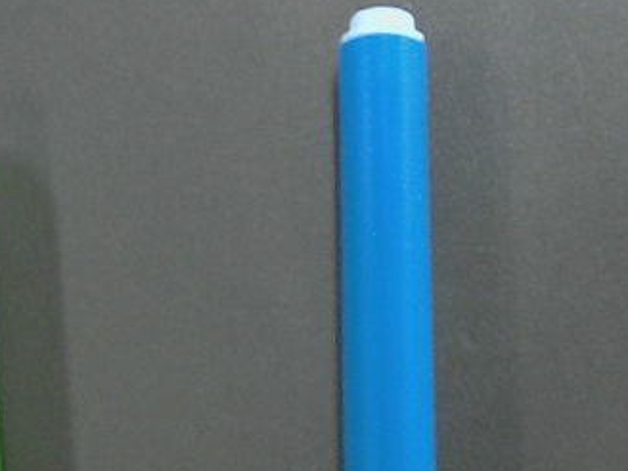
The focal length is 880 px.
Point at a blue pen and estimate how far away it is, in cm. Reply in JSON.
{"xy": [383, 67], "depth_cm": 14.7}
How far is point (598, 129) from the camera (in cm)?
16.9
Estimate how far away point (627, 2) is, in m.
0.17
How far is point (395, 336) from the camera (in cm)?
14.3
